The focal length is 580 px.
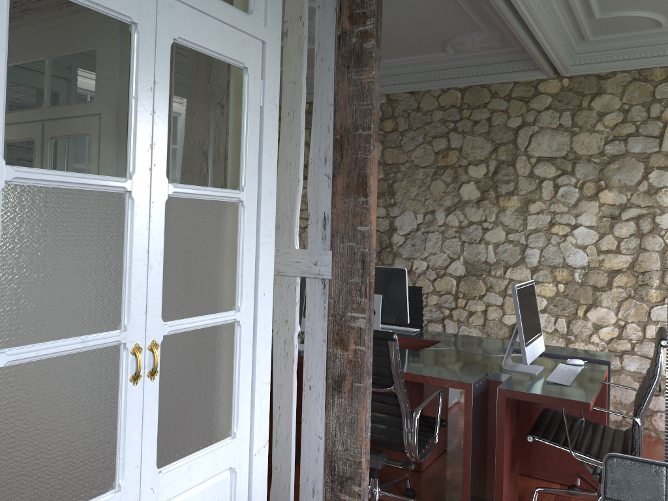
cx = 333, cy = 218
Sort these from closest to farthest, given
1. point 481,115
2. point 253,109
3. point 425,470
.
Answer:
point 253,109 < point 425,470 < point 481,115

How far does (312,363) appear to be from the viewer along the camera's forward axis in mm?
2470

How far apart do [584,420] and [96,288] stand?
2809mm

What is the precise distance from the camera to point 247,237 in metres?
2.10

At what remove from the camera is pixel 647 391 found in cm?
268

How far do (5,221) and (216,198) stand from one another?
0.73 meters

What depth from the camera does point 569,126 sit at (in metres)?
4.68

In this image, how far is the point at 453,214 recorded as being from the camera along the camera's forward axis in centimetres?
513

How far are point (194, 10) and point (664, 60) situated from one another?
3847mm

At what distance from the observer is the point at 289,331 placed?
253 cm

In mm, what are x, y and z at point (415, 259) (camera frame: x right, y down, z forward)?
(752, 383, 5304)

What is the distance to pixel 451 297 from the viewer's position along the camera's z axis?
5.13 meters

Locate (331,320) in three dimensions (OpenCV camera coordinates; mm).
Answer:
(-12, 429, 2421)

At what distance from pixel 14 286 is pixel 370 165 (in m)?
1.38

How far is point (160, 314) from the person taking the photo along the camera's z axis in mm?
1752

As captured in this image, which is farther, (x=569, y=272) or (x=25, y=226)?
(x=569, y=272)

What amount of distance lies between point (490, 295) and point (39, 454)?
4081mm

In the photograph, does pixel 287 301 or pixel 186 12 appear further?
pixel 287 301

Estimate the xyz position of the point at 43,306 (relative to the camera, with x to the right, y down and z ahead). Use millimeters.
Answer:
(-724, 219, 1438)

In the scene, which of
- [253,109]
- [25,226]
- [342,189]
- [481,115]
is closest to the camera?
[25,226]

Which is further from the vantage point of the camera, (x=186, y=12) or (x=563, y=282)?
(x=563, y=282)

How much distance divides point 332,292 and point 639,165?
3156 millimetres

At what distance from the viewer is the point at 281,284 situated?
2561 millimetres
